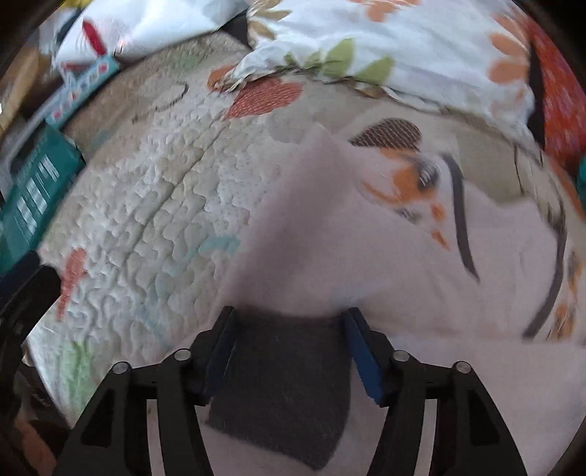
**Question:** The spot at <423, 166> — depth? Tell me briefly.
**Answer:** Maybe 13.0 cm.

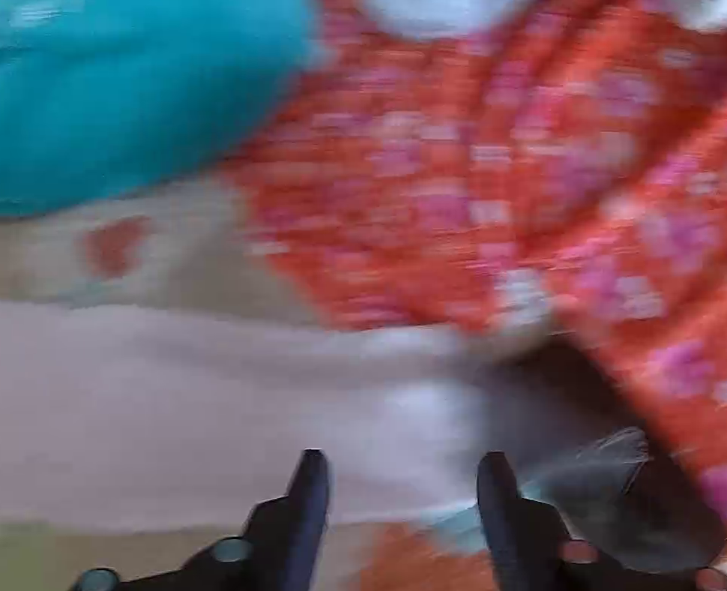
**Question:** The spot at <174, 61> — depth? Tell me briefly.
**Answer:** Maybe 28.4 cm.

